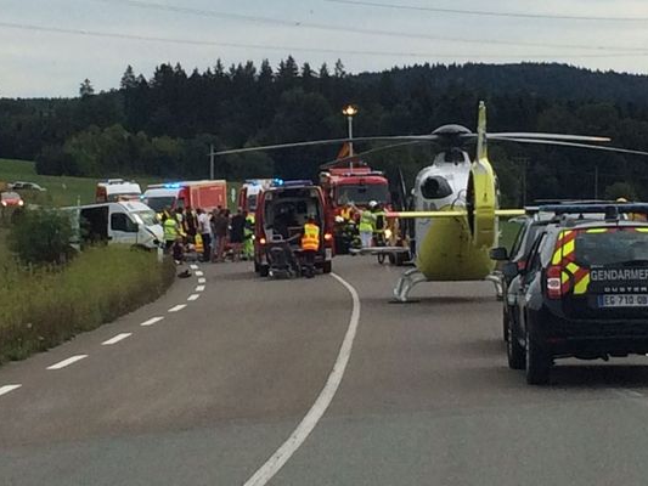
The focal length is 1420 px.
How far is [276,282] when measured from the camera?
3428 centimetres

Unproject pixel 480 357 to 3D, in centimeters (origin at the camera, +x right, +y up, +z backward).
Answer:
(187, -137, -1688)

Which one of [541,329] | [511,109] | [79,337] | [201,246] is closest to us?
[541,329]

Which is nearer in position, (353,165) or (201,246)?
(201,246)

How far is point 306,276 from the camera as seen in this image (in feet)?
118

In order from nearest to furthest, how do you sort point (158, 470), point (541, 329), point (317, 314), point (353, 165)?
point (158, 470)
point (541, 329)
point (317, 314)
point (353, 165)

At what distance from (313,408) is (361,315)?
11.3 metres

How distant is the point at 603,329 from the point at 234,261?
110 ft

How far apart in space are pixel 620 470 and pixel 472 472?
0.95 metres

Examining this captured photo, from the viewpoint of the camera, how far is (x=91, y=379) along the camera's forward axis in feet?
49.0

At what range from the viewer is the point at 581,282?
1351cm

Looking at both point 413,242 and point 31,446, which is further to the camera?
point 413,242

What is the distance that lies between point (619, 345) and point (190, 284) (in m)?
21.3

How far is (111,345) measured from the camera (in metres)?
18.8

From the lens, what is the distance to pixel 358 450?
1012 cm

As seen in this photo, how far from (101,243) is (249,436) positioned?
26374 millimetres

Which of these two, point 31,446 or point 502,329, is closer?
point 31,446

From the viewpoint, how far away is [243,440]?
1065 cm

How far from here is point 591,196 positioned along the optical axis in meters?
44.0

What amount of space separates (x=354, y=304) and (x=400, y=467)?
16965 millimetres

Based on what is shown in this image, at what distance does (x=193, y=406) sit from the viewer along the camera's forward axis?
12.7m

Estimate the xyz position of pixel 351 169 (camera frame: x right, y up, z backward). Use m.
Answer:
(1.12, 2.93, -56.47)

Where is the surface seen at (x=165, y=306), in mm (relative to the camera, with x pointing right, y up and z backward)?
(-2969, -1199, -26582)
